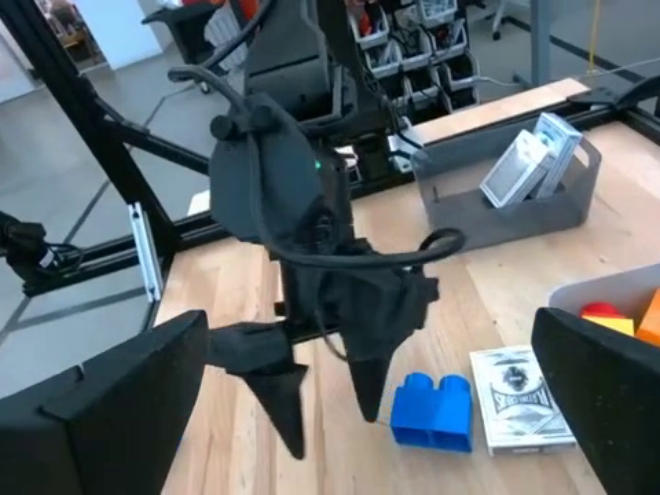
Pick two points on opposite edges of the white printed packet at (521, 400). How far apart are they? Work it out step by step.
True size: about 9.0 cm
Endpoints: (511, 347), (532, 449)
Apparent size = sqrt((532 - 511)^2 + (449 - 347)^2) = 104 px
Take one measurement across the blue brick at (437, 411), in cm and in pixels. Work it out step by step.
True size: about 6.7 cm
Endpoints: (390, 408), (472, 414)
Apparent size = sqrt((472 - 390)^2 + (414 - 408)^2) = 82 px
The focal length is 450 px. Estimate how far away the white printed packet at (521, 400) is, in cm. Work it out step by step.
Distance from the camera = focal length * true size / apparent size = 450 * 9.0 / 104 = 38.9 cm
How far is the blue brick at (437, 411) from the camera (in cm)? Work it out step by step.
Distance from the camera = focal length * true size / apparent size = 450 * 6.7 / 82 = 36.8 cm
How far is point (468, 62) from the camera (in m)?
2.158
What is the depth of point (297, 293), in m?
0.303
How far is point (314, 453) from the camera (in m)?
0.403
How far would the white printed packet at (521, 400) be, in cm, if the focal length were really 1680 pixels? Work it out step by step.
Distance from the camera = focal length * true size / apparent size = 1680 * 9.0 / 104 = 145.4 cm
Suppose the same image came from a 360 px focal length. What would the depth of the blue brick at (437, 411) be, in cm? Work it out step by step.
Distance from the camera = focal length * true size / apparent size = 360 * 6.7 / 82 = 29.4 cm
